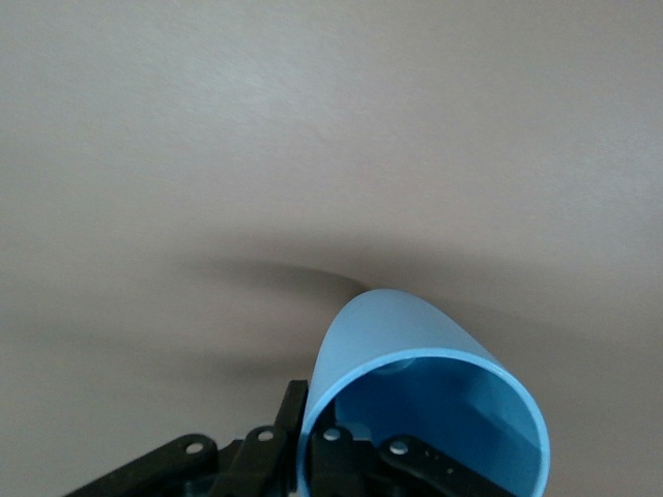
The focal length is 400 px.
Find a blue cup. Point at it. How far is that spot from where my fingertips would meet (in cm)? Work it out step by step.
Where the fingertips would meet: pixel (309, 404), depth ≈ 16.4 cm
Blue cup: pixel (401, 370), depth ≈ 23.6 cm
Ahead = object depth − fingertip depth = 23.6 − 16.4 = 7.2 cm
Right of the fingertips ≈ 5.0 cm
Down from the fingertips ≈ 0.7 cm
Total distance = √(ahead² + right² + down²) = √(7.2² + 5.0² + 0.7²) = 8.8 cm
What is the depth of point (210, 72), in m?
0.21
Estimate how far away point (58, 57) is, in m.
0.20
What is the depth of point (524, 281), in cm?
24.8
